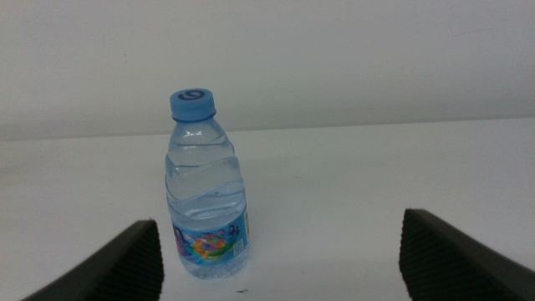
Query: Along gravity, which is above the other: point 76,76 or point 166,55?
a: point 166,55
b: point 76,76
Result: a
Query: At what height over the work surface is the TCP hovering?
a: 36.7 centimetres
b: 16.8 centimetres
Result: b
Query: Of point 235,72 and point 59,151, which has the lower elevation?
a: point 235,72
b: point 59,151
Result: b
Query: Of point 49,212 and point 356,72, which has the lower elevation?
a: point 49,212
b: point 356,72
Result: a
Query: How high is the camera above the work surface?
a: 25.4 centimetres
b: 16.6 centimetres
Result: a
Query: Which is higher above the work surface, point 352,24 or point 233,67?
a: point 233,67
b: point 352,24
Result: b
